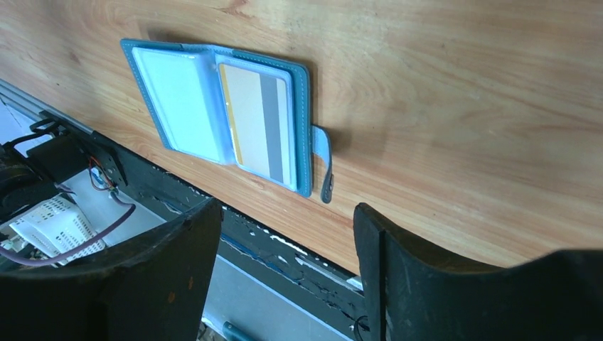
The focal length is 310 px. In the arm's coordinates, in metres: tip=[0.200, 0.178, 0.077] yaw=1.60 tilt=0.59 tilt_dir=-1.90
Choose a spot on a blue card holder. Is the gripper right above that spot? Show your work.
Blue card holder: at (227, 95)
Where the gripper would land: (345, 141)
Gap right in the image ≈ -0.088 m
Gap up in the image ≈ 0.014 m
Image right, in the arm's axes = (cos(yaw), sin(yaw)) = (cos(1.60), sin(1.60)) = (-0.029, 1.000)
Image up, in the arm's axes = (-sin(yaw), cos(yaw)) = (-1.000, -0.029)
Move = gap right × image right + gap up × image up = -0.088 × (-0.029, 1.000) + 0.014 × (-1.000, -0.029) = (-0.011, -0.088) m
New position = tip + move = (0.200, 0.178) + (-0.011, -0.088) = (0.189, 0.090) m
Distance to move = √((-0.011)² + (-0.088)²) = 0.089 m
Lined up (within 0.02 m)? 0.089 ≥ 0.02, so no
